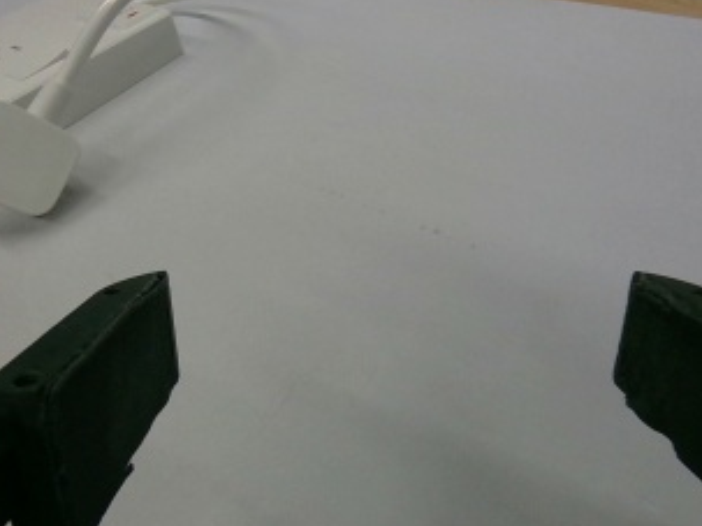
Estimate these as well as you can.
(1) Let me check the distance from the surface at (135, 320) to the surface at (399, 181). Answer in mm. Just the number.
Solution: 147
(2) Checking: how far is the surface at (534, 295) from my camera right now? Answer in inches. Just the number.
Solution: 6.6
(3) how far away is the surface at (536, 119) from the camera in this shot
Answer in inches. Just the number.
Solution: 9.3
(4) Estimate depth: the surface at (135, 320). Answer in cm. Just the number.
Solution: 7.9
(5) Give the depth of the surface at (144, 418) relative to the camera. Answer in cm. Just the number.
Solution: 8.2
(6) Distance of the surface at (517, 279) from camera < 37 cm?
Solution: yes
